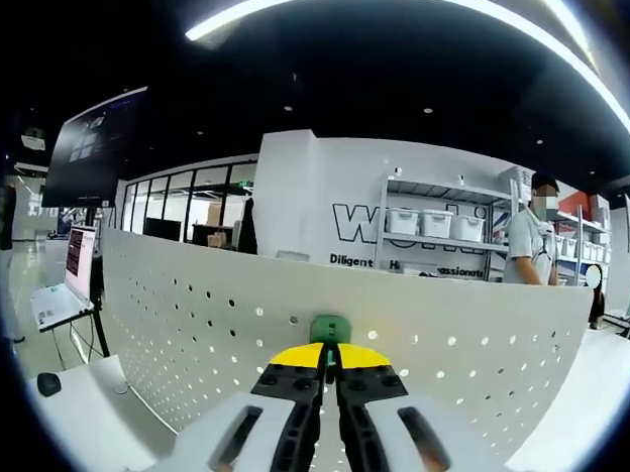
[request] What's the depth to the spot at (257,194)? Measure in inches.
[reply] 109.1
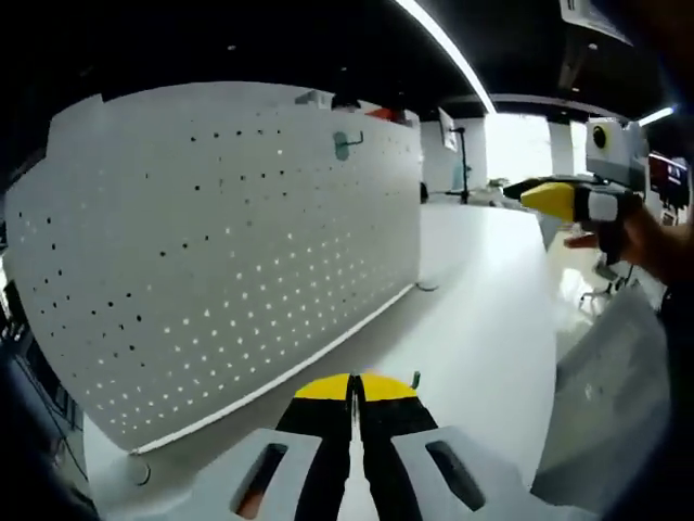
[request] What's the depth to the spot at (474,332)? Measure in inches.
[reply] 14.5
